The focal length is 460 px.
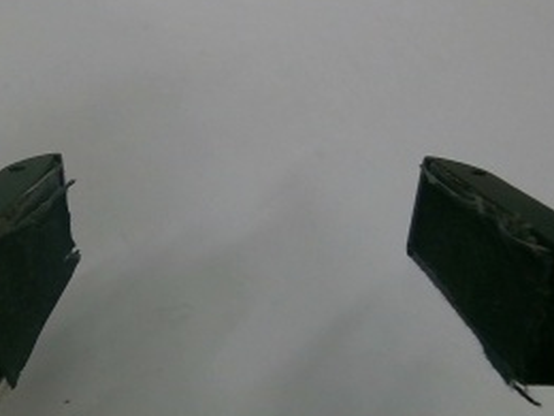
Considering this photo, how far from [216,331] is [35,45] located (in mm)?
116

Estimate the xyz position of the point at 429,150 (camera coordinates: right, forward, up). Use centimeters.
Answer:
(5.4, 17.6, 2.1)

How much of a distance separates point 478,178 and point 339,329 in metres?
0.059

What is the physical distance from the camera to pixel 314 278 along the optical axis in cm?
13.8

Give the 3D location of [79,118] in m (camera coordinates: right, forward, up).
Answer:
(-0.064, 0.142, 0.029)

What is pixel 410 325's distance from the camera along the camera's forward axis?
0.140m

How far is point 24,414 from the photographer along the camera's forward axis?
0.100 metres

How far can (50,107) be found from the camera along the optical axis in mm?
140

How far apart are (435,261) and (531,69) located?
158 millimetres

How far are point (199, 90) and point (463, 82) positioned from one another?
0.362ft

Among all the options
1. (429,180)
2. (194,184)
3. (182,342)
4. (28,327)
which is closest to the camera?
(28,327)

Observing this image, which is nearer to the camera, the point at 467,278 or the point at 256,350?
the point at 467,278

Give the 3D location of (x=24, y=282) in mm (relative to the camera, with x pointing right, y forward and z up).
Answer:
(-43, 74, -13)

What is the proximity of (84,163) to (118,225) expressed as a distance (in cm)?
2.3

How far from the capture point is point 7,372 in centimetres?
6.8

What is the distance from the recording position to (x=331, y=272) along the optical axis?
141 millimetres

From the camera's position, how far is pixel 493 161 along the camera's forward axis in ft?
0.595

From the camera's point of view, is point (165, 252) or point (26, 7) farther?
point (26, 7)

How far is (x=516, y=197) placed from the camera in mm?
88

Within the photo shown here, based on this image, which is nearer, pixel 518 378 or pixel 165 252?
pixel 518 378

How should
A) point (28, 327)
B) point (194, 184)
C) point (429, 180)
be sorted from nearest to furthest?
point (28, 327), point (429, 180), point (194, 184)

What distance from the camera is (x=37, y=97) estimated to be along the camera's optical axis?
0.141 meters

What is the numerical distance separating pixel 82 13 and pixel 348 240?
0.127 metres
